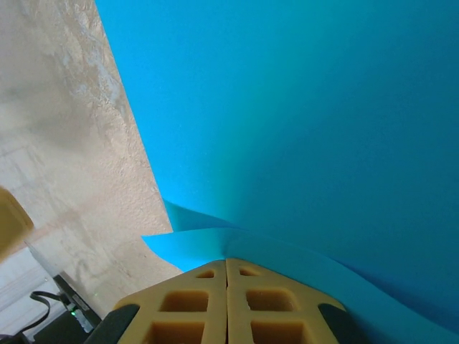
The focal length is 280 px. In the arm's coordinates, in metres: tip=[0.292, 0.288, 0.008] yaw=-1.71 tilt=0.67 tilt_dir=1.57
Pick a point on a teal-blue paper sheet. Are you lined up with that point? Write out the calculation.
Teal-blue paper sheet: pixel (297, 121)
Going straight down, the gripper lands at: (231, 270)
Error right in the image ≈ 0.017 m
Error up in the image ≈ 0.057 m
Image right, in the arm's axes = (cos(yaw), sin(yaw)) = (cos(-1.71), sin(-1.71)) = (-0.139, -0.990)
Image up, in the arm's axes = (-sin(yaw), cos(yaw)) = (0.990, -0.139)
Move = error right × image right + error up × image up = 0.017 × (-0.139, -0.990) + 0.057 × (0.990, -0.139) = (0.054, -0.025) m
New position = tip + move = (0.292, 0.288) + (0.054, -0.025) = (0.346, 0.263) m
Length of the move = √(0.054² + (-0.025)²) = 0.060 m
Lined up (within 0.02 m)? 0.060 ≥ 0.02, so no
